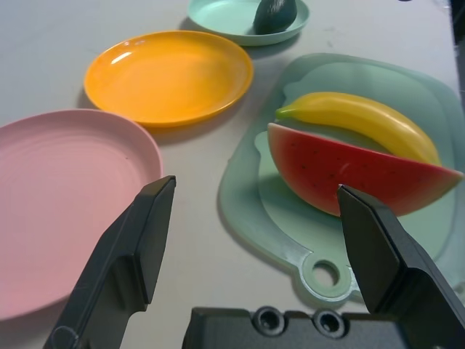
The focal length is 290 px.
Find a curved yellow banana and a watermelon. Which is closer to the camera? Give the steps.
Curved yellow banana: at (359, 114), depth ≈ 29.4 cm
Watermelon: at (314, 163), depth ≈ 20.9 cm
Compare the depths: 20.9 < 29.4
Closer to the camera: watermelon
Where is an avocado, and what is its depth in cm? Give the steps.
Location: (275, 14)
Edge pixels: (255, 17), (295, 17)
Span in the image = 295 - 255 = 40 px
Actual span ≈ 6.4 cm
Distance = focal length · actual span / span in the image = 290 · 6.4 / 40 = 46.4 cm
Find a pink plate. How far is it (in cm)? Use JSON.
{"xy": [75, 166], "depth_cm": 27.0}
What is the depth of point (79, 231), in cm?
22.6
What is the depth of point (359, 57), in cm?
41.1
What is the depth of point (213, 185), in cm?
26.0
